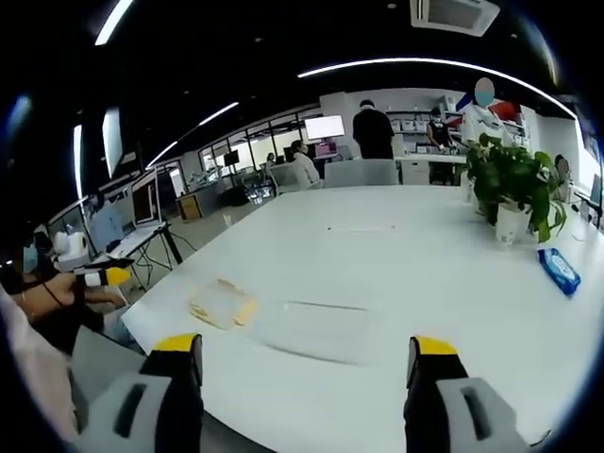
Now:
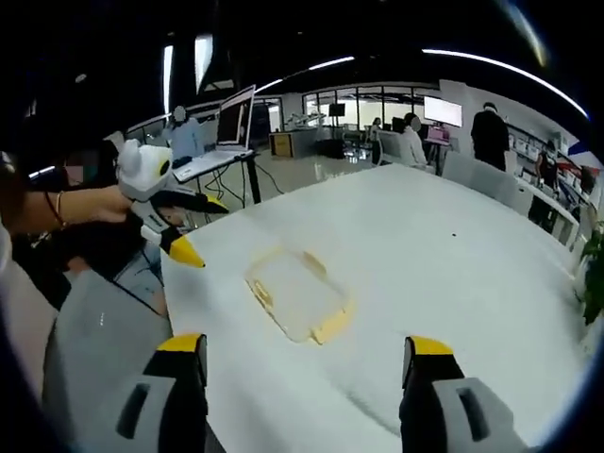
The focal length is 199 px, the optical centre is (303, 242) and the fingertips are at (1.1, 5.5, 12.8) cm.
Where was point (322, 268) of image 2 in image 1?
[240, 290]
